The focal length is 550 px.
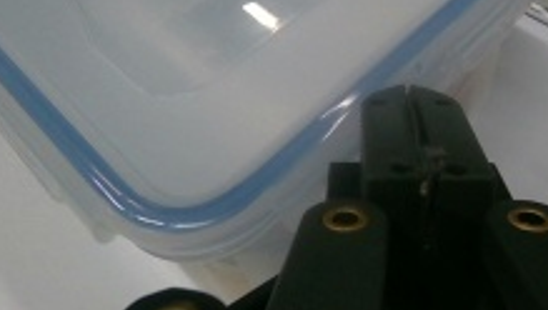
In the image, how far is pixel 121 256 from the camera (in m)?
0.169

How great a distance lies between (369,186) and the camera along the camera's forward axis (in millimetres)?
77

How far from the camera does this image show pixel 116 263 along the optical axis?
0.168 meters

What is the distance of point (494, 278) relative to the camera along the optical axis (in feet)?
0.221

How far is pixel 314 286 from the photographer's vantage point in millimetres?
61

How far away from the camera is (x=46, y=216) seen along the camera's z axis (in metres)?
0.183

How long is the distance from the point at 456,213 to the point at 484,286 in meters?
0.011

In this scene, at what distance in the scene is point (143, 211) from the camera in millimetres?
85

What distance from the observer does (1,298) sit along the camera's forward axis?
16.9cm

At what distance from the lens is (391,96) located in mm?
93

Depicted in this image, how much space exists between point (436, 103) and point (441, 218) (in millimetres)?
24

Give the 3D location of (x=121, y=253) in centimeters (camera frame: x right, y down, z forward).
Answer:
(-4.4, 2.8, 17.0)

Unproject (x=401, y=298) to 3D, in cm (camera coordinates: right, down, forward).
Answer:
(1.9, 2.1, 7.9)

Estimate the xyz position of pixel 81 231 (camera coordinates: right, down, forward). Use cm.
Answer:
(-5.7, 2.3, 17.7)
